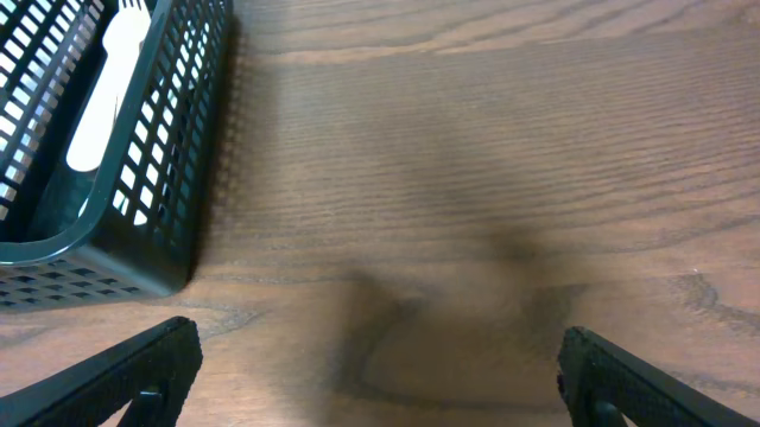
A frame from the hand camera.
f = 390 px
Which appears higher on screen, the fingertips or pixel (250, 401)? the fingertips
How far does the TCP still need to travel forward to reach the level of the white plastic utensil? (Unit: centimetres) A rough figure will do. 27
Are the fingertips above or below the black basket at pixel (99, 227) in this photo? below
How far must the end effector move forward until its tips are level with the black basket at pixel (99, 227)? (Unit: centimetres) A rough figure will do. 5
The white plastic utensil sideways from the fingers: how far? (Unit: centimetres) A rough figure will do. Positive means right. -20
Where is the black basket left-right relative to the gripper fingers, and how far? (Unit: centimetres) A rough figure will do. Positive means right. -10
